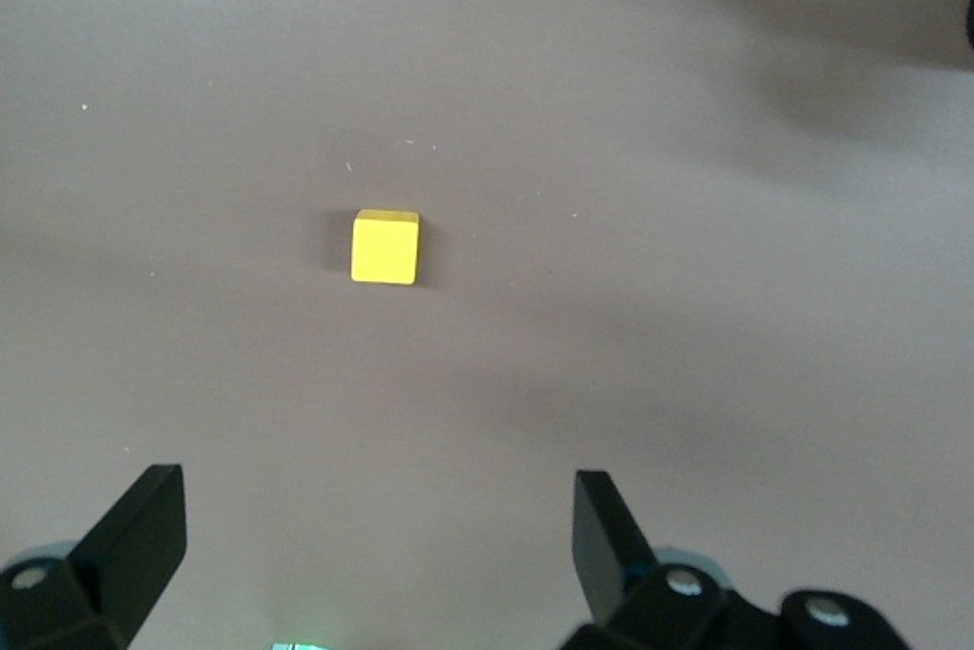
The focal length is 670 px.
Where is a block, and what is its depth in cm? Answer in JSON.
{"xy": [386, 247], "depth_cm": 51.5}
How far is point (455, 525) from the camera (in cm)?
62.6
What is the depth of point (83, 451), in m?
0.61
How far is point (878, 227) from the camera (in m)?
0.56
